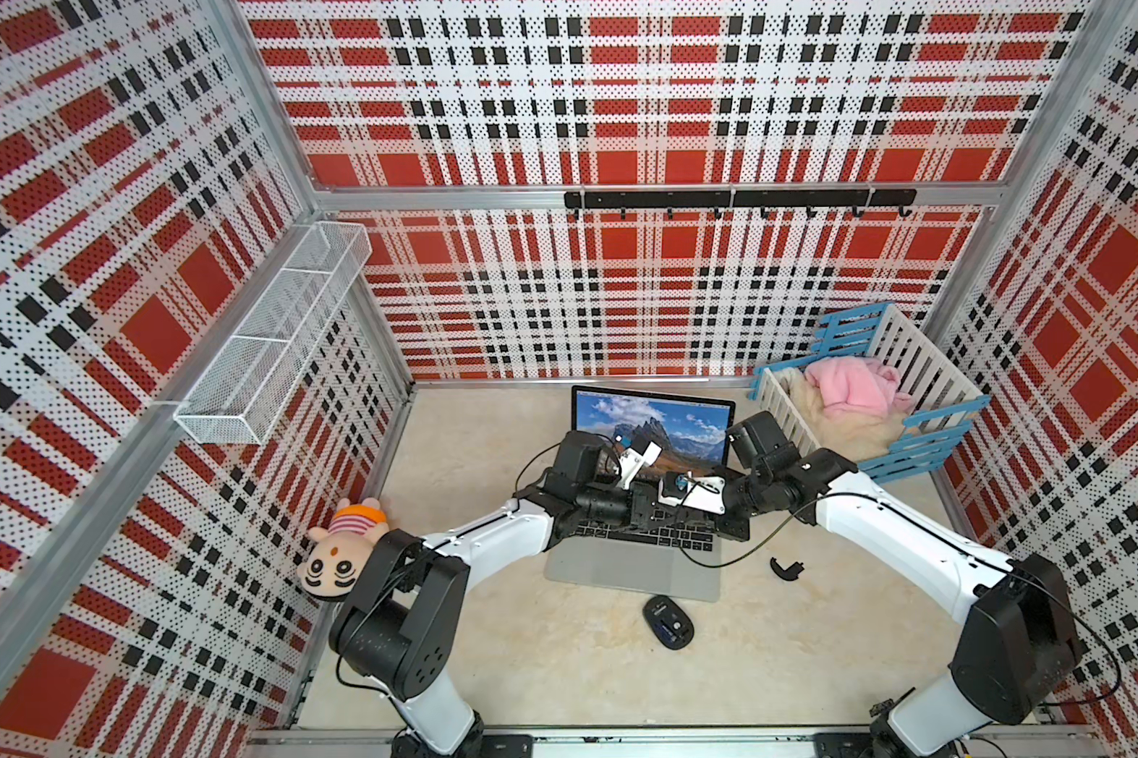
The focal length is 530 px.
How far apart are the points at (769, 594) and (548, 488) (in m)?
0.447
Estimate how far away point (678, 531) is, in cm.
98.4
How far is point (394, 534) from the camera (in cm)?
51.1
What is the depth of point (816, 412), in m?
1.093
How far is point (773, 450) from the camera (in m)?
0.658
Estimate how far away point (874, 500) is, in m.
0.549
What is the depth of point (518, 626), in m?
0.877
